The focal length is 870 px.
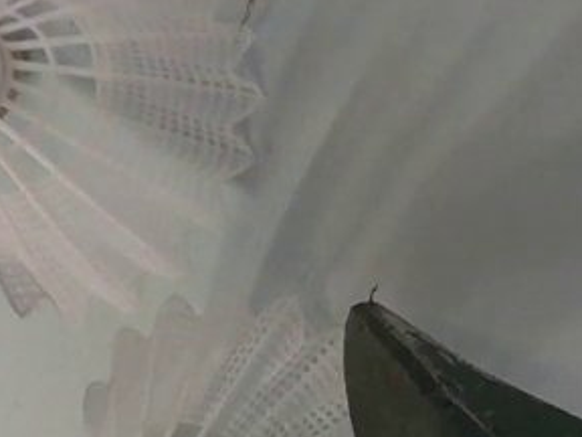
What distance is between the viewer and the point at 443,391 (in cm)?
10.3

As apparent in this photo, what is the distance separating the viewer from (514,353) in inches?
5.90

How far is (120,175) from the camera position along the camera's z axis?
0.175 metres

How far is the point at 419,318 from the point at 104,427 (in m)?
0.077

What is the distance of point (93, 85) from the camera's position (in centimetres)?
17.4

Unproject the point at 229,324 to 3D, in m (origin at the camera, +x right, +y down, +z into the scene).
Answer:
(-0.013, 0.021, 0.173)

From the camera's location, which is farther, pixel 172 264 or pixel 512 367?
pixel 172 264

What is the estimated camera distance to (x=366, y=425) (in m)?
0.134

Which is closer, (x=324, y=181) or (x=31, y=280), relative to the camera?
(x=324, y=181)

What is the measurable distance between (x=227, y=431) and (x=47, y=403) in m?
0.054

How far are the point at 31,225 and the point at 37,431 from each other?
5.8 centimetres

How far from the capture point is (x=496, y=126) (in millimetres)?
142

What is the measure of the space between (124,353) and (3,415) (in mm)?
52

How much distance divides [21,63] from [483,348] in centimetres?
10.5

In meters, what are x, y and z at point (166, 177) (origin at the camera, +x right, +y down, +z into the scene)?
(-0.025, -0.008, 0.171)

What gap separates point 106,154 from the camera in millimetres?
175

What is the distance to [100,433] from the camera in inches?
7.54

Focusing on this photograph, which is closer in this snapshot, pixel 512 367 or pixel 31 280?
pixel 512 367

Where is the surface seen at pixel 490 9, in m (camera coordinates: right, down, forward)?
(0.029, -0.032, 0.138)

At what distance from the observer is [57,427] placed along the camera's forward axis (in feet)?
0.676
